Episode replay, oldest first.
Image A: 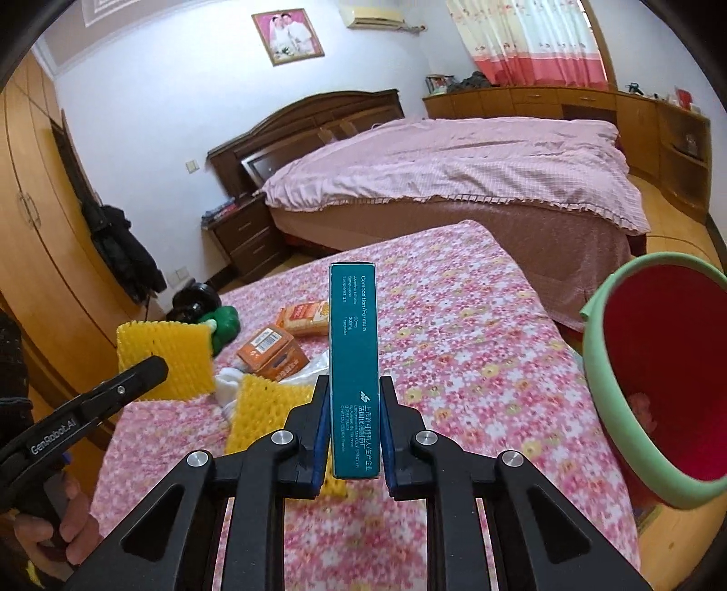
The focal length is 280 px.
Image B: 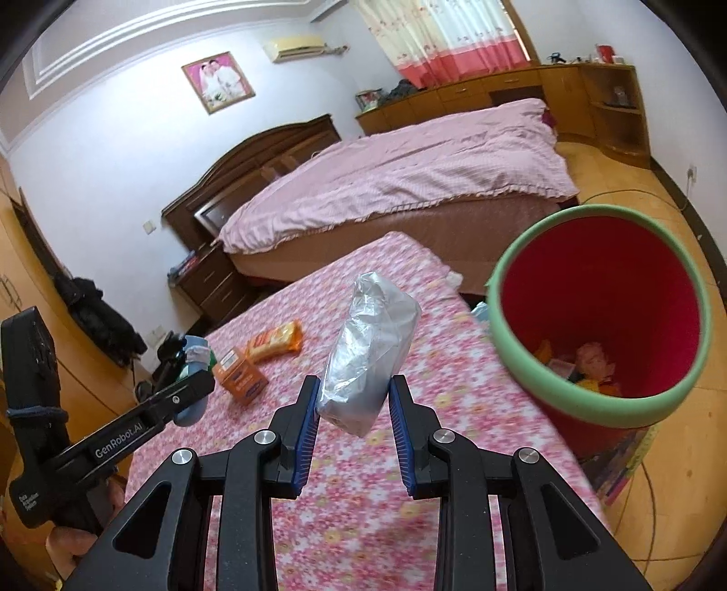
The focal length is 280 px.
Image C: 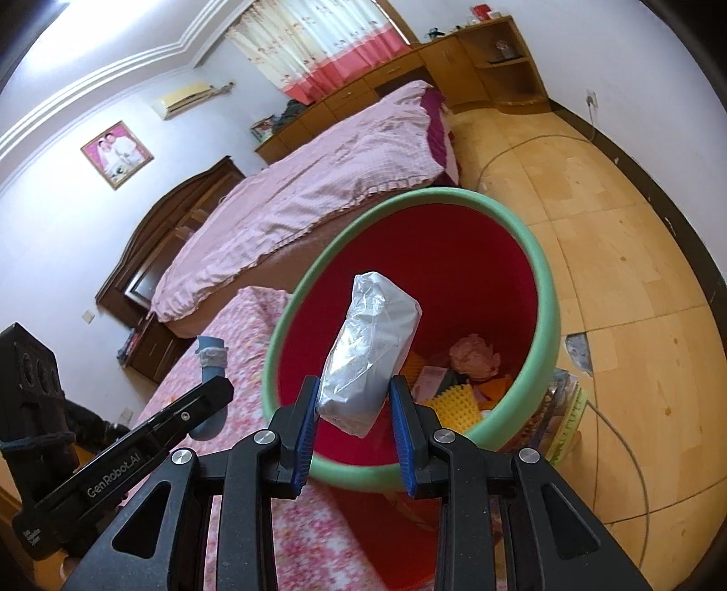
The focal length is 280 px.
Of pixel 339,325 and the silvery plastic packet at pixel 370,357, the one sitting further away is pixel 339,325.
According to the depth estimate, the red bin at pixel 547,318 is 13 cm from the camera.
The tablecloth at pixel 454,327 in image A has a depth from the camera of 24 cm.
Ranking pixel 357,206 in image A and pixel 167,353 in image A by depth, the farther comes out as pixel 357,206 in image A.
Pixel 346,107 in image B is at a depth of 286 cm.
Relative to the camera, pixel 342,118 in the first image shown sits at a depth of 214 cm.
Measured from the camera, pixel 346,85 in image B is 280 cm away.
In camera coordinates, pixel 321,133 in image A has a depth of 204 cm.
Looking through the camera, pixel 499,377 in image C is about 34 cm away.
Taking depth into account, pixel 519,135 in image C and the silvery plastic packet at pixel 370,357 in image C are 198 cm apart.
